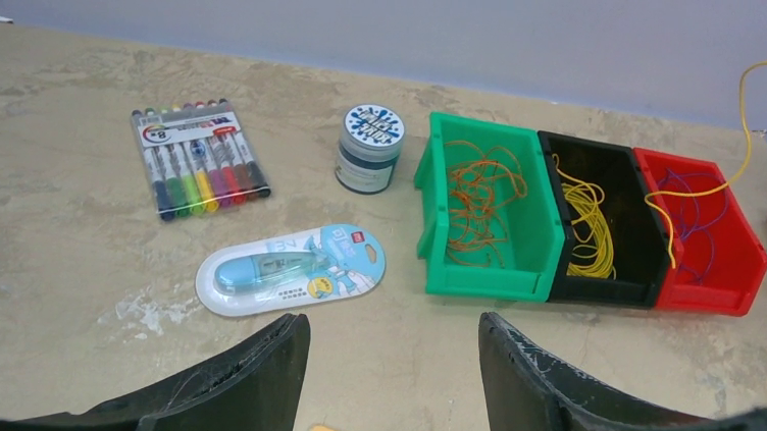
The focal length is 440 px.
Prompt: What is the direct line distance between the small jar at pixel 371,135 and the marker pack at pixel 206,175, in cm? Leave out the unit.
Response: 16.5

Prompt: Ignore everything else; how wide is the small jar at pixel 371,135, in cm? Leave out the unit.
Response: 6.0

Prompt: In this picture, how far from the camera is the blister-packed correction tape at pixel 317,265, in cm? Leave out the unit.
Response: 40.3

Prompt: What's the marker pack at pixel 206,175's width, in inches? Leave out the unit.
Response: 3.8

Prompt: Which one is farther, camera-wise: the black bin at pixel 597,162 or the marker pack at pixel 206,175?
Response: black bin

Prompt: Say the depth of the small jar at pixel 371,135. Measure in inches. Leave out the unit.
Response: 16.6

